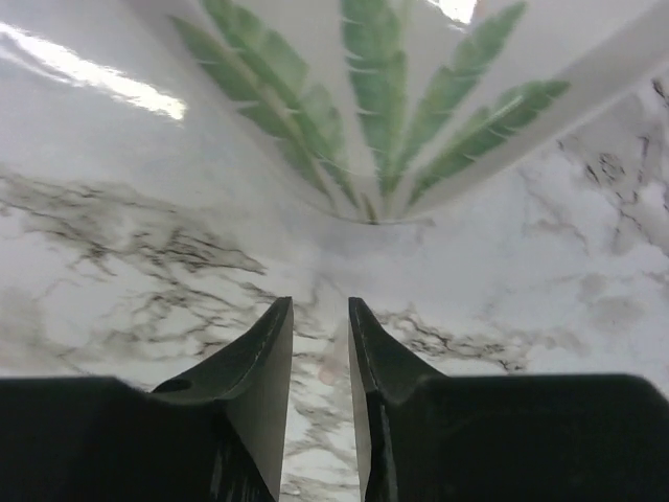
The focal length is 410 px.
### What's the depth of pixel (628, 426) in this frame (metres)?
0.031 meters

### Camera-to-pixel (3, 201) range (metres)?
0.149 meters

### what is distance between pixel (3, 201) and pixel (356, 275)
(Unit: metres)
0.136 meters

